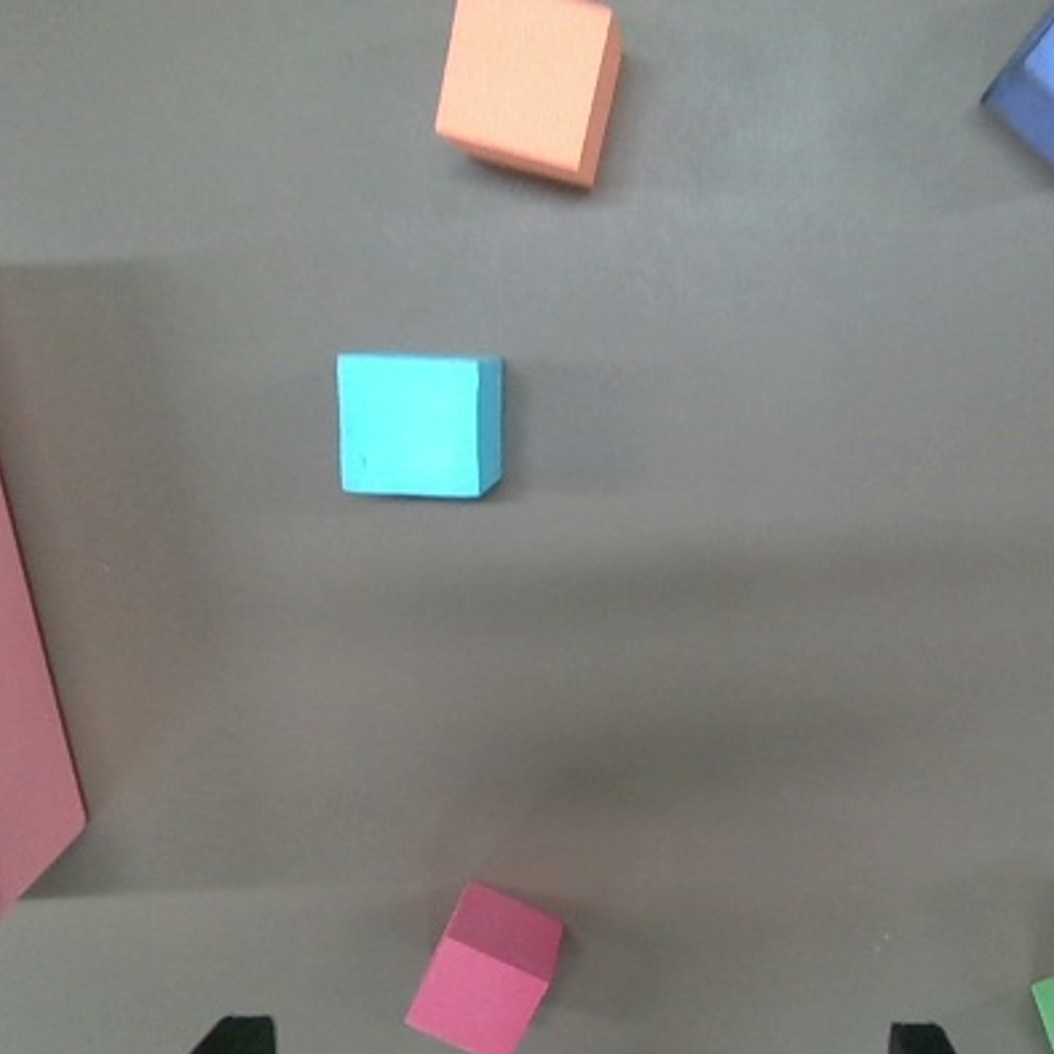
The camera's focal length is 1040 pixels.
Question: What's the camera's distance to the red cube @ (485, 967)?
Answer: 20.7in

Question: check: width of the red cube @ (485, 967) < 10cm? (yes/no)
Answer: yes

